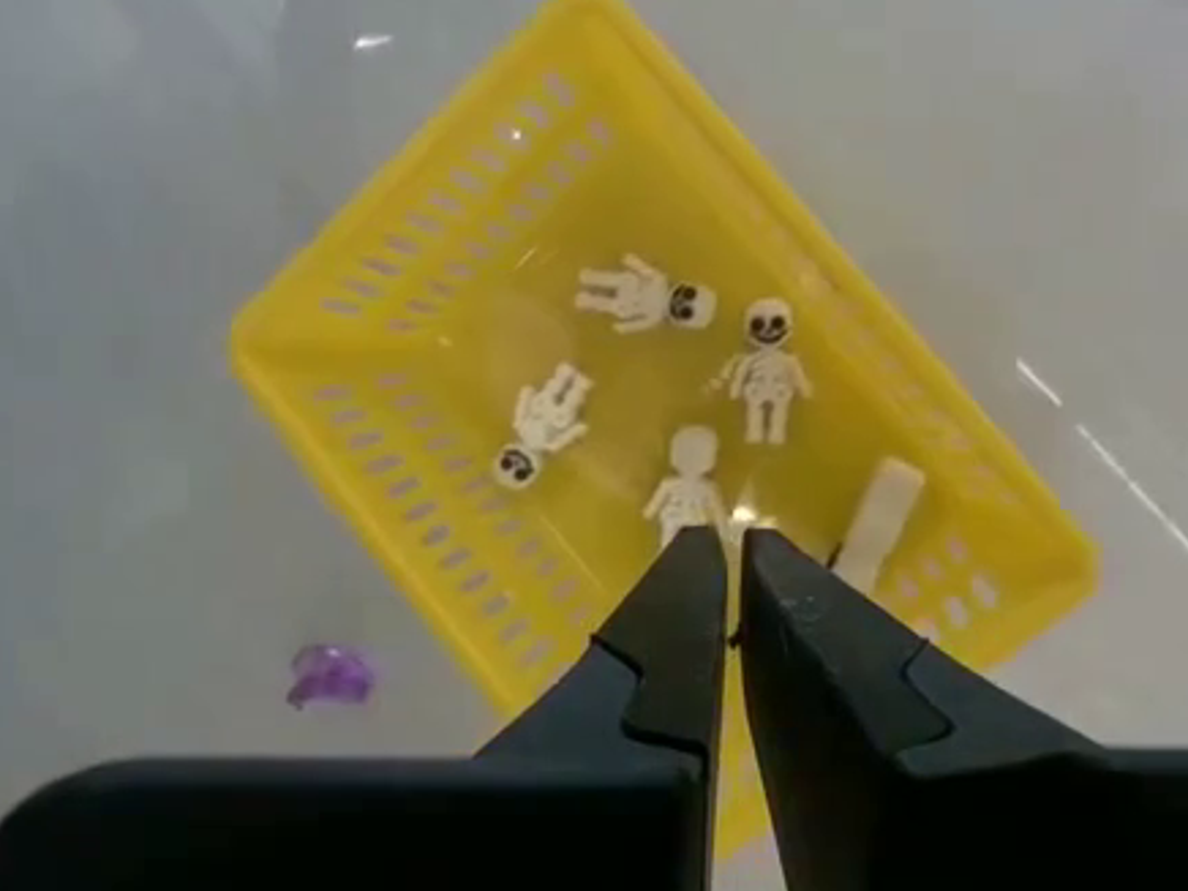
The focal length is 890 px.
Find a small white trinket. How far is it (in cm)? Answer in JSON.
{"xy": [549, 429], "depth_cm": 22.3}
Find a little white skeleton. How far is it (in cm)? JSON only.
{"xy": [761, 374], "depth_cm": 21.3}
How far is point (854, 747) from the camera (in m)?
0.066
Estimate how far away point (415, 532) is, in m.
0.195
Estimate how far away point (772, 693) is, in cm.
8.7
